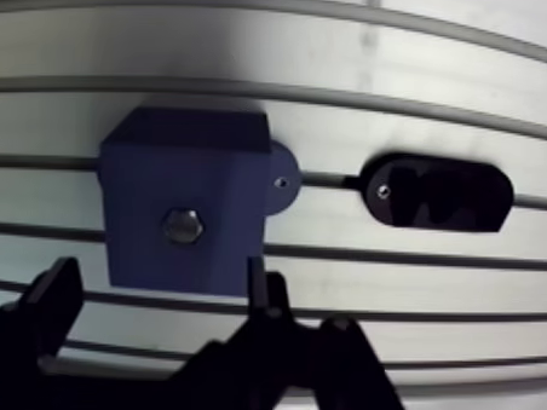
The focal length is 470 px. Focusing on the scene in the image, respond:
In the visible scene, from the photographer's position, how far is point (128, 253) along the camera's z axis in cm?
21.1

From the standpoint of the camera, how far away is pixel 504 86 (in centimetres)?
25.3

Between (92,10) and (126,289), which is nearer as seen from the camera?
(92,10)

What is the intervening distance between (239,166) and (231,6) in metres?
0.097

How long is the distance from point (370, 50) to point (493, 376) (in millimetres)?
301

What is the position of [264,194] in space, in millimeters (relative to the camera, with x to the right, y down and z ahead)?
(-4, -5, 202)

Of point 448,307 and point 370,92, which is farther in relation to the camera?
point 448,307

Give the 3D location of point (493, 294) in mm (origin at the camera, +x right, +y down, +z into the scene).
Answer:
(167, 66, 319)

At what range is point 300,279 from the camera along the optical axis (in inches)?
12.03

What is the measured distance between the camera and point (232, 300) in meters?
0.310

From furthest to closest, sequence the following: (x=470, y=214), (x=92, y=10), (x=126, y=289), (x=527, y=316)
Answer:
1. (x=527, y=316)
2. (x=126, y=289)
3. (x=470, y=214)
4. (x=92, y=10)

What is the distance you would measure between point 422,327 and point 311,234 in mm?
122

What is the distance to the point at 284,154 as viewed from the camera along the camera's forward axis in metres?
0.260

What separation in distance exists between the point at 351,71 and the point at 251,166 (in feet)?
0.307

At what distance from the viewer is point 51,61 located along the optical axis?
0.236 metres

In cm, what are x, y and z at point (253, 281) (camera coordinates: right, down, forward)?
(-0.6, 2.5, 15.1)

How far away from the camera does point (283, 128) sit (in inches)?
10.28

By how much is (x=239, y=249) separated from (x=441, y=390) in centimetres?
25.6

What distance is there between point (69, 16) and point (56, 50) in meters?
0.021

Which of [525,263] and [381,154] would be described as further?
[525,263]

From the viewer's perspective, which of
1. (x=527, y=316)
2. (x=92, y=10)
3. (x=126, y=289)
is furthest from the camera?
(x=527, y=316)

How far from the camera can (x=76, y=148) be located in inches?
10.22

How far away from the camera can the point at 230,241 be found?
0.211m
